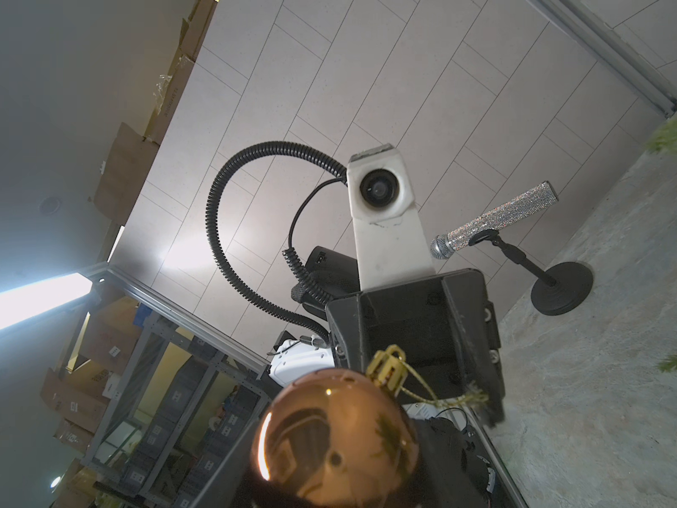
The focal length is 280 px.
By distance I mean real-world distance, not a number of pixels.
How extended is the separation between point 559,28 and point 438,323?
2.479ft

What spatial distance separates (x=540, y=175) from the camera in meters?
0.686

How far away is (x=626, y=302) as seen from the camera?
1.555ft

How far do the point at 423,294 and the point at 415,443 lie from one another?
10.9 cm

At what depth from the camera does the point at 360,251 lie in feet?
0.633

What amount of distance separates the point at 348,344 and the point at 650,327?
53.9 cm

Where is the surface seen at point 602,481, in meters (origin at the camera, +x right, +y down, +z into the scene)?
(0.355, 0.285, 0.371)

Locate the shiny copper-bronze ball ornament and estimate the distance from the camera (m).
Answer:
[332, 440], 0.073 m

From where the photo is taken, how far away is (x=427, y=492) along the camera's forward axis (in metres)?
0.069

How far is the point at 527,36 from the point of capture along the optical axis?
0.628m

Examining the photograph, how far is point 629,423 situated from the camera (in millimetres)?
382

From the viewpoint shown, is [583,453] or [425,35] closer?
[583,453]

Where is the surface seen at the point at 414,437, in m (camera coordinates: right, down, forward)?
(0.022, 0.049, 0.079)

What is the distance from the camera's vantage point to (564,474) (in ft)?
1.345

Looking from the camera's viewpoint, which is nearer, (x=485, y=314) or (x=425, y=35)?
(x=485, y=314)

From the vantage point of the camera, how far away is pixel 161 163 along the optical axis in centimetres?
71.8

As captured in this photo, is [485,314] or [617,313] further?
[617,313]

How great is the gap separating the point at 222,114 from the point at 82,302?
0.508 metres
